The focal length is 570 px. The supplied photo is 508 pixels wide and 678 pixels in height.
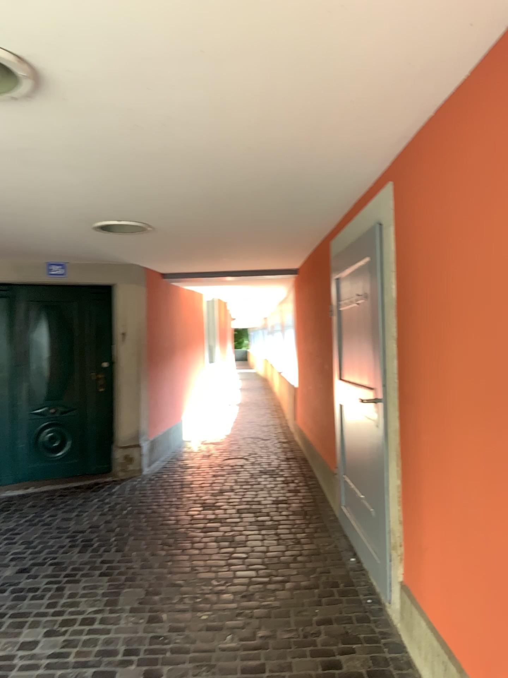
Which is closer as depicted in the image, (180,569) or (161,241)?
(180,569)

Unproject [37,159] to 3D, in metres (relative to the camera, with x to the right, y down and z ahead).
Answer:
(-0.91, -0.74, 2.37)

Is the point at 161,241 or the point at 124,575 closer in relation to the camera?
the point at 124,575

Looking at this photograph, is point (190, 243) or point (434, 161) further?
point (190, 243)

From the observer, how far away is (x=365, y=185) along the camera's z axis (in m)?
2.91

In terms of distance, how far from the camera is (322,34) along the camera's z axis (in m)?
1.47

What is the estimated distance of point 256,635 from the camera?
102 inches

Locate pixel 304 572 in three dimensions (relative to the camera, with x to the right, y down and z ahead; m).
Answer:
(0.28, 1.33, 3.21)

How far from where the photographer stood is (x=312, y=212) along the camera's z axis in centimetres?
354

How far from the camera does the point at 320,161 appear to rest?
2.52m

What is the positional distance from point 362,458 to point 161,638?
1381 mm

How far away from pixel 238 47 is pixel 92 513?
3.67 metres

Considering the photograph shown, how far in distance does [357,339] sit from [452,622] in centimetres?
168

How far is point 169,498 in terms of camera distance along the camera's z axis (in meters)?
4.59

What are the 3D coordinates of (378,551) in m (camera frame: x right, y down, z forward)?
(0.62, 1.07, 2.83)

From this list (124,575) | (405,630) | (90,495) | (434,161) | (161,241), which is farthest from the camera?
(90,495)

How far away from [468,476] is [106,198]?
2.28 m

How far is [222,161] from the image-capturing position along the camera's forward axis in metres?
2.49

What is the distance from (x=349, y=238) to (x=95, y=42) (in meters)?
2.16

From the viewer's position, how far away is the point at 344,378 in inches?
146

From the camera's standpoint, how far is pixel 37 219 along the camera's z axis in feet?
11.5

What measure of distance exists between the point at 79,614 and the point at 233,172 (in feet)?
7.49

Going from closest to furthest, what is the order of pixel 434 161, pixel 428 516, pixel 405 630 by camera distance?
pixel 434 161, pixel 428 516, pixel 405 630
